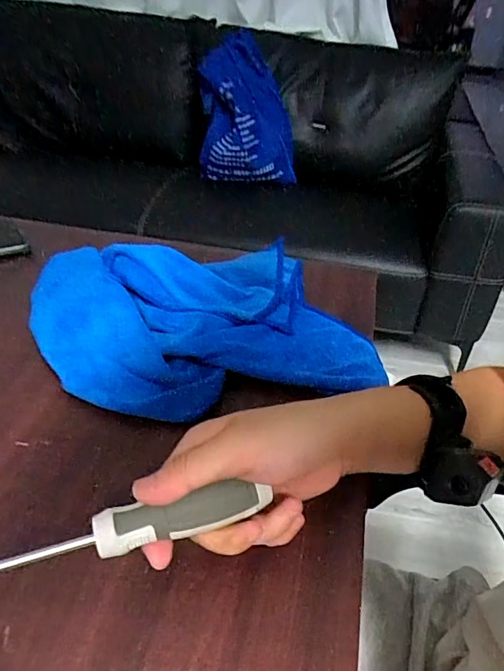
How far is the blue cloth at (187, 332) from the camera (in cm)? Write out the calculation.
Endpoints: (36, 346), (375, 348)
Actual size ≈ 28.9 cm
Size in the image = √((375 − 36)² + (348 − 346)²) = 339 px
Focal length ≈ 490 px
Depth = focal length × actual size ÷ size in the image = 490 × 28.9 ÷ 339 = 41.8 cm
